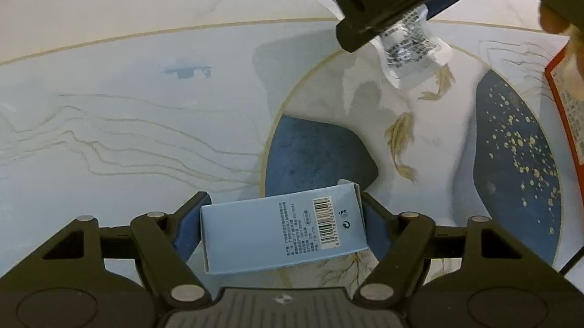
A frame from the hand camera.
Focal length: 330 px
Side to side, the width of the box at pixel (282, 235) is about 3 cm.
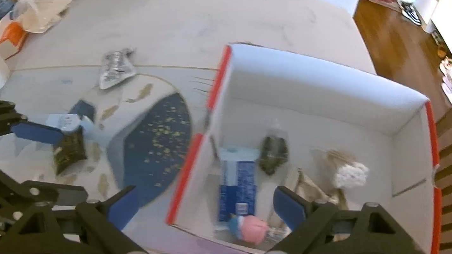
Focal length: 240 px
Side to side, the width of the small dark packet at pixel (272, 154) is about 3 cm.
